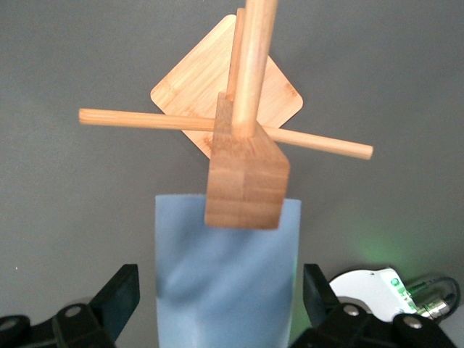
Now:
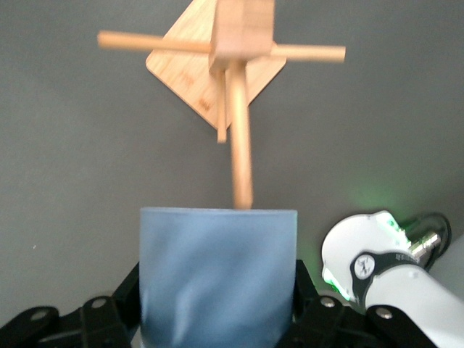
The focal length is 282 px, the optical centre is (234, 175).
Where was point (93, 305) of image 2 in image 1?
on the gripper
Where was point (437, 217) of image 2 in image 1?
[448, 281]
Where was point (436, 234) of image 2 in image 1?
[444, 303]
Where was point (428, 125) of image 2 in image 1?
[448, 184]
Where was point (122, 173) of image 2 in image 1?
[116, 203]
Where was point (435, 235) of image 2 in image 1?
[443, 304]
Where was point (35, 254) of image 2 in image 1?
[17, 275]
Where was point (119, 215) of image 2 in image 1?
[109, 245]
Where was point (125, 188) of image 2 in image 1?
[117, 219]
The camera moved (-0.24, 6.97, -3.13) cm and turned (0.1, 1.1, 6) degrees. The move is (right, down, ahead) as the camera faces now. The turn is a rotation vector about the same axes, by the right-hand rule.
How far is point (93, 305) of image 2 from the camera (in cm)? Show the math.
In image 1: it moves with the camera, so can't triangulate
Depth by eye ≈ 10.8 cm
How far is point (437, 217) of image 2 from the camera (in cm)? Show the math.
In image 1: (448, 281)
Lens distortion: small
With the camera's turn undone = (448, 281) rotated by (-0.1, -1.1, -6) degrees = (449, 258)
Parallax in y = 258 − 217 = 41 px
Pixels from centre = 258 − 175 = 83 px
Depth = (focal length × move down − pixels from centre × move ahead) / parallax = (282 × 6.97 − 83 × (-3.13)) / 41 = (1965.54 − (-259.79)) / 41 = 2225.33 / 41 = 54.3 cm
